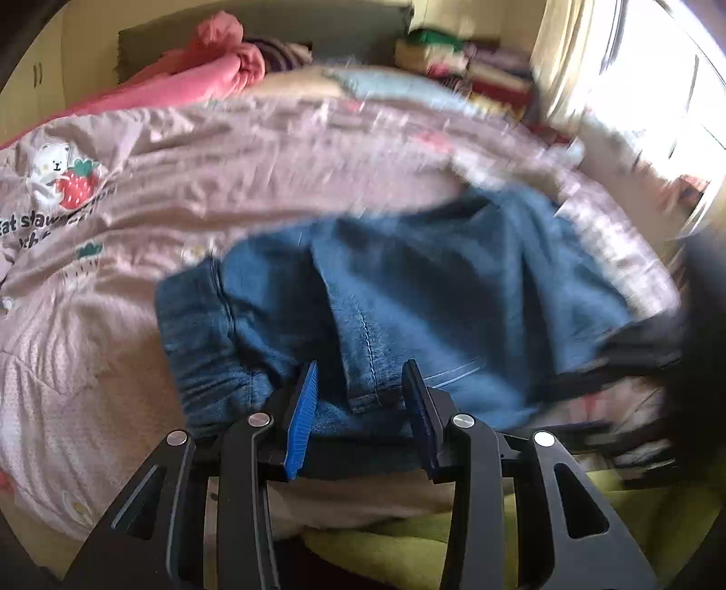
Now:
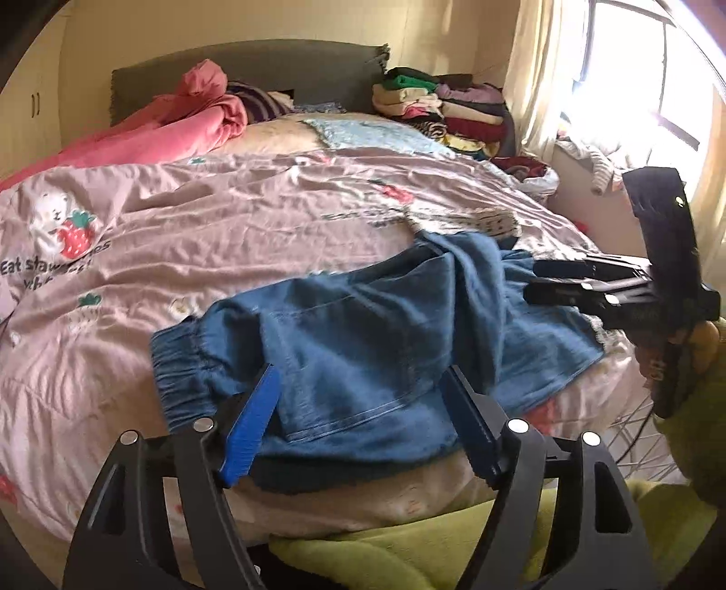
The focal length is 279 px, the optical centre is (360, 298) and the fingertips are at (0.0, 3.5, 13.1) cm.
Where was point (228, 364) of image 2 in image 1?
[259, 309]
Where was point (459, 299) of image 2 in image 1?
[522, 255]
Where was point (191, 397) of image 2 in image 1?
[211, 358]
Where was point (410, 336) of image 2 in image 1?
[476, 292]
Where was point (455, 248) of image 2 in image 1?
[511, 201]
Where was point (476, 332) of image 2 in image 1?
[540, 293]
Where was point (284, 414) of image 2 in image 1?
[347, 370]
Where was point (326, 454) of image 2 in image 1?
[387, 429]
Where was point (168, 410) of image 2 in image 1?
[183, 379]
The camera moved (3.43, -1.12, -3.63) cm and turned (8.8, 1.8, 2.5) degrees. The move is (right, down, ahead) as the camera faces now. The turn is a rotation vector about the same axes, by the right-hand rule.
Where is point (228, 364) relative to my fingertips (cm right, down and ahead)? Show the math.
Same point in image 1: (259, 309)
Lens distortion: too large to triangulate
Depth ≈ 15.8 cm
Right of the camera ≈ -8.3 cm
Down from the camera ≈ 4.2 cm
From the fingertips = (right, down, depth) − fingertips = (-8.3, 4.2, 15.8) − (0.0, 3.5, 13.1) = (-8.3, 0.7, 2.7) cm
Between the fingers? no
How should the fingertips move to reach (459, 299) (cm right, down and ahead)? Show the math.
Same point in image 1: (522, 255)
Lens distortion: too large to triangulate
Depth ≈ 25.4 cm
Right of the camera ≈ 9.5 cm
Down from the camera ≈ 0.1 cm
From the fingertips = (right, down, depth) − fingertips = (9.5, 0.1, 25.4) − (0.0, 3.5, 13.1) = (9.5, -3.4, 12.3) cm
Between the fingers? no
